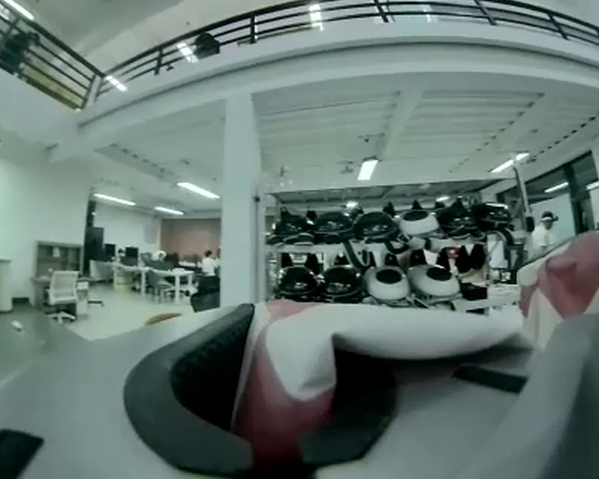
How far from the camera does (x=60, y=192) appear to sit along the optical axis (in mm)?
2527

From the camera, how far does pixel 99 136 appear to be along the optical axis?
1.818 meters

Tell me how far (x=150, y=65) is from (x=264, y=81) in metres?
2.043

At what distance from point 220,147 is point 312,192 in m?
2.014

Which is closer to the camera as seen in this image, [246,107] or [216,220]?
[246,107]

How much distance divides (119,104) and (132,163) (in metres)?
1.567

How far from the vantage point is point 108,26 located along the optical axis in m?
1.989

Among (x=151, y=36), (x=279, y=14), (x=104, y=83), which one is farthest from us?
(x=151, y=36)

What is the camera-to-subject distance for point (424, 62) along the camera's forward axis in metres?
1.344

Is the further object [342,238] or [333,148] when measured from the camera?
[333,148]

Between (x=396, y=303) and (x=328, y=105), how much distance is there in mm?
1962

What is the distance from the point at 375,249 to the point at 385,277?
0.794ft

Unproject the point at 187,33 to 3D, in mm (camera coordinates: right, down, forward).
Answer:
(-1271, -2481, 1821)

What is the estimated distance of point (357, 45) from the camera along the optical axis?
1382 millimetres

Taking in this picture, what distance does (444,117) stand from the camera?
242.8cm

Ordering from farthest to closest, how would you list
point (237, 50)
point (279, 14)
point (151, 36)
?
point (151, 36)
point (279, 14)
point (237, 50)

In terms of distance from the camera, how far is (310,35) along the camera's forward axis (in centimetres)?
135.4

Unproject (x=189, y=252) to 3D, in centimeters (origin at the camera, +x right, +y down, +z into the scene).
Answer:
(-296.5, 43.0, 578.3)

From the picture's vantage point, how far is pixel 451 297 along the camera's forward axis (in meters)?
1.389

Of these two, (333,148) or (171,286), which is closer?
(333,148)

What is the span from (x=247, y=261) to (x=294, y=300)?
1.353ft

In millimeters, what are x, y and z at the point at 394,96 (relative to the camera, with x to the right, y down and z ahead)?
(1040, -1407, 2020)

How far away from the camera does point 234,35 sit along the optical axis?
182.3 cm
